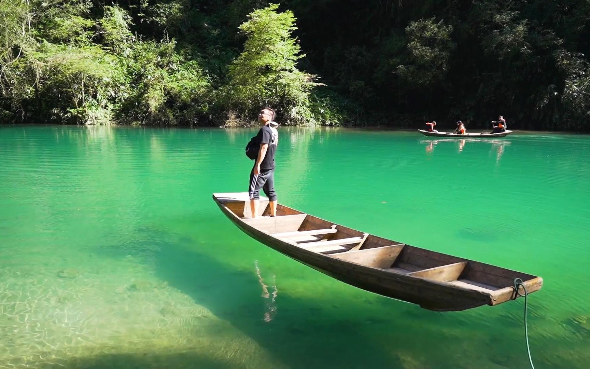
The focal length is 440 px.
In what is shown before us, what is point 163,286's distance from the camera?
4.55m

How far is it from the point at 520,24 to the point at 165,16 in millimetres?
21934

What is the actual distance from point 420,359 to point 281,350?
3.51 feet

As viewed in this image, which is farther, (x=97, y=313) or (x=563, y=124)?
(x=563, y=124)

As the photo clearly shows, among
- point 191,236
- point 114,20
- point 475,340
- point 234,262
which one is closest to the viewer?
point 475,340

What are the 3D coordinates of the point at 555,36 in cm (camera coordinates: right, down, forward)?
(1391, -790, 2361)

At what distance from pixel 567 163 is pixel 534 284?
39.5 feet

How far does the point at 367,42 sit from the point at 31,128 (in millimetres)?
23302

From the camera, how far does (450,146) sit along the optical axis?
17.6 meters

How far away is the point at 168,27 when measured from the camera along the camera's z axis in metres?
30.0

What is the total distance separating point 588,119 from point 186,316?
25632 millimetres

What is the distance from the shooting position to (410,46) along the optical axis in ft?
86.4

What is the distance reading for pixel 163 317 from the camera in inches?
154

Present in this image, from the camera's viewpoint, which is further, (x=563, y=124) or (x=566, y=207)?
(x=563, y=124)

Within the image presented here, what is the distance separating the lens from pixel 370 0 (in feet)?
108

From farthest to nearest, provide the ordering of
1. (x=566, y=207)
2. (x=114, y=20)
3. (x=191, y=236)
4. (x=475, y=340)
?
1. (x=114, y=20)
2. (x=566, y=207)
3. (x=191, y=236)
4. (x=475, y=340)

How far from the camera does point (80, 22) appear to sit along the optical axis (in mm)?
25938

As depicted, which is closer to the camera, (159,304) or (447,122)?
(159,304)

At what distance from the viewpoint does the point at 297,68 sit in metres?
31.1

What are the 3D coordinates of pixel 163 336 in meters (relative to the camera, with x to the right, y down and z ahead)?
(-1.08, 1.24, 3.61)

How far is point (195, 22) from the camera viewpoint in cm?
3161

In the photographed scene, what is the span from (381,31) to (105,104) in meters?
19.8

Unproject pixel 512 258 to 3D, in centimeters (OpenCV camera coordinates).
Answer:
(269, 91, 545)
